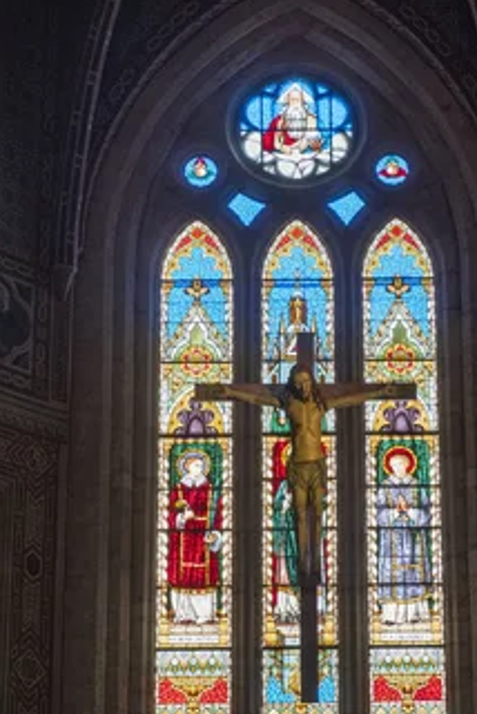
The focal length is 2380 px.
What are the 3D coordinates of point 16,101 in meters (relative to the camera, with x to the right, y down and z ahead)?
(-2.16, -2.49, 23.33)

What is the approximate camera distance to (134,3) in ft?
79.0

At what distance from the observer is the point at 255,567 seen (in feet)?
72.7

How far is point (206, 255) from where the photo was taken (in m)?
23.6

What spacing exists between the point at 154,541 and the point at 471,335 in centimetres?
361

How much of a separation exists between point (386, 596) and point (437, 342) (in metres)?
2.59

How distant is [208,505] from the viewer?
22.5 m

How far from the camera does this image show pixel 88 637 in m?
21.5

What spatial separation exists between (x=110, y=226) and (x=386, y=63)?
3279 mm

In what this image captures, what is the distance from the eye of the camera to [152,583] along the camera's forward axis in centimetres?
2205

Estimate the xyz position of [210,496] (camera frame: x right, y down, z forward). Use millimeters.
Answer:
(-265, 1323, 22545)

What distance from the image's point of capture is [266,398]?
22.1 m

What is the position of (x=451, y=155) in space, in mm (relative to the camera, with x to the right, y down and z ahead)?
(2112, -2000, 23595)

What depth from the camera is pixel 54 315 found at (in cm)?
2276

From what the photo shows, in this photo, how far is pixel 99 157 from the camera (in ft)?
76.8

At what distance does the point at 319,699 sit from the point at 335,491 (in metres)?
2.03

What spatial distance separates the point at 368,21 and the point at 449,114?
128 centimetres

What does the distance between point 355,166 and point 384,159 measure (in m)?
0.30
